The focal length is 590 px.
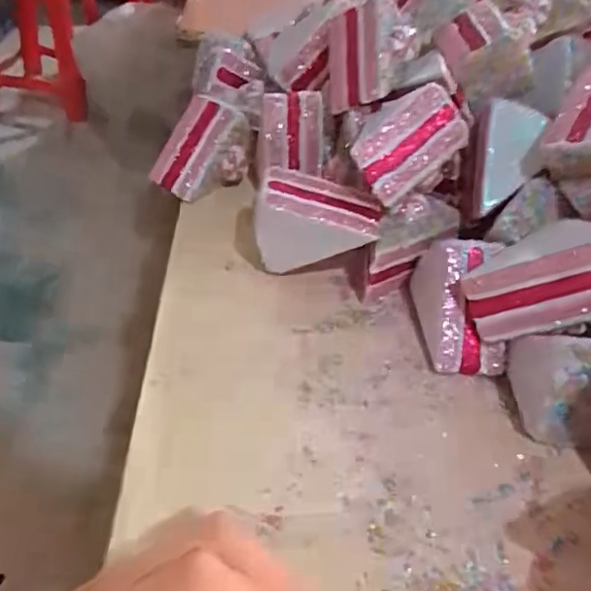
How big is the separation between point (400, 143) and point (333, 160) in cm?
7.6

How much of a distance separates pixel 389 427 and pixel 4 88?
248.3 cm

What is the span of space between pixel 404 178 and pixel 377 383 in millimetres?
143

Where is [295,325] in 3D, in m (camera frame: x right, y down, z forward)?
(0.000, 0.020, 0.401)

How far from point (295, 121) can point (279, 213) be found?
12.1cm

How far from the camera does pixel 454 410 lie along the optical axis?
360 mm

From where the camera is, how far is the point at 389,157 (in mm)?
403

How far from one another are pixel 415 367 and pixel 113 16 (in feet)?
6.705

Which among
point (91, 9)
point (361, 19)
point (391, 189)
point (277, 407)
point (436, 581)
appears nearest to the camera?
point (436, 581)

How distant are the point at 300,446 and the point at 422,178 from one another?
206 mm

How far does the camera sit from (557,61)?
1.561 feet

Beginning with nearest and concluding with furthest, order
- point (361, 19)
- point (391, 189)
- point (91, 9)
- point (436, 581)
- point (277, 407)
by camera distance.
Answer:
point (436, 581), point (277, 407), point (391, 189), point (361, 19), point (91, 9)

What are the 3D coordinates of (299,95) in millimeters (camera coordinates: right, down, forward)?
(4, -162, 478)

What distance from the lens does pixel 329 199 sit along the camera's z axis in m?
0.412

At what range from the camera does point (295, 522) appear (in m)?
0.300

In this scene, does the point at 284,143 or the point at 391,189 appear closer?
the point at 391,189

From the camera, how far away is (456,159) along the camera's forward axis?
437mm

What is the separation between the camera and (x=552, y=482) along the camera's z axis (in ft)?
1.096

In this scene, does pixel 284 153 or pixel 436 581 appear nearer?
pixel 436 581

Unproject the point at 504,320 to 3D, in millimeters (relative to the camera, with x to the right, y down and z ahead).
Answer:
(129, 15, 365)

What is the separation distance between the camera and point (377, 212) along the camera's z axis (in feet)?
1.367

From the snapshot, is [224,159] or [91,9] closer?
[224,159]

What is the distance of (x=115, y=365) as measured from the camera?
180.4cm
